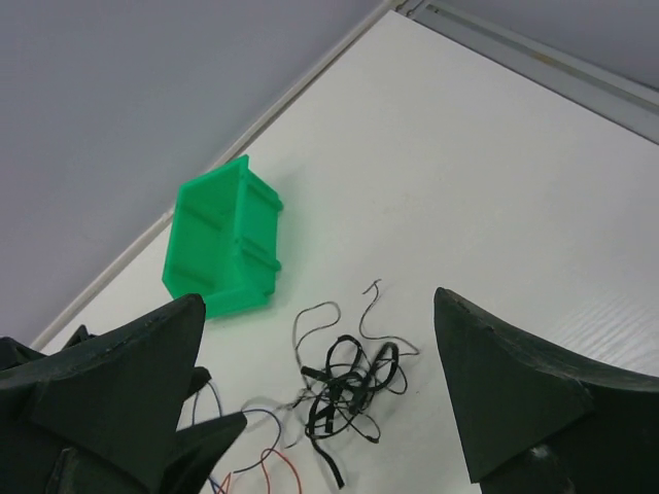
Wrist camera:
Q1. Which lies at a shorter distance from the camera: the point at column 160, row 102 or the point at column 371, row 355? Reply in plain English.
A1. The point at column 371, row 355, by the look of it.

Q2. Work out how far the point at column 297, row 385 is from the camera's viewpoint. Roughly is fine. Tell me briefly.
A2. Somewhere near 16 inches.

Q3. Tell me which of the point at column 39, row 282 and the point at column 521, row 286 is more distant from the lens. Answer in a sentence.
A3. The point at column 39, row 282 is further away.

